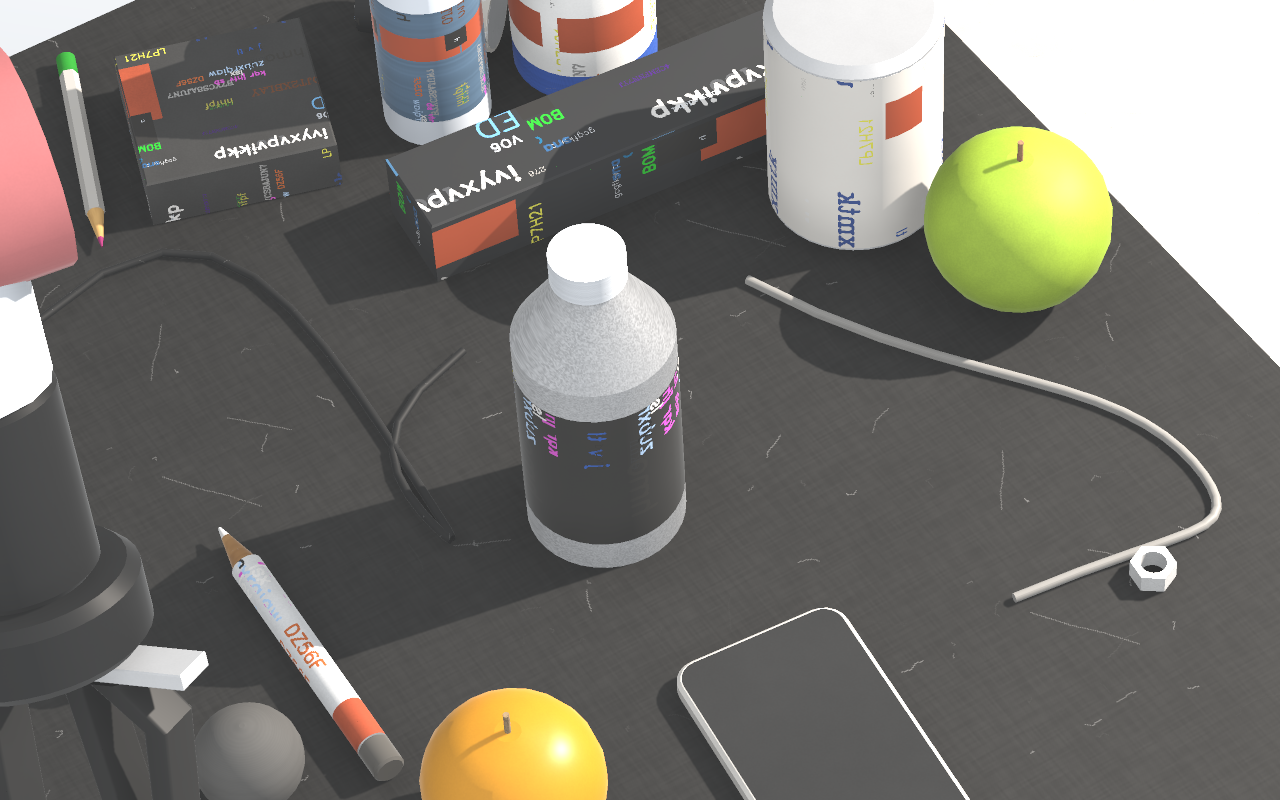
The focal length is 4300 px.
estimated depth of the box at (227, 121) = 1.84 m
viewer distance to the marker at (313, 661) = 1.67 m
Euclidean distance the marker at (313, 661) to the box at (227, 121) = 0.29 m
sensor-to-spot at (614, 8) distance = 1.84 m
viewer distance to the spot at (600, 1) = 1.83 m
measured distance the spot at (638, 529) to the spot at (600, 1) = 0.26 m
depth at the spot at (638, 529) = 1.70 m
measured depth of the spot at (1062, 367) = 1.77 m
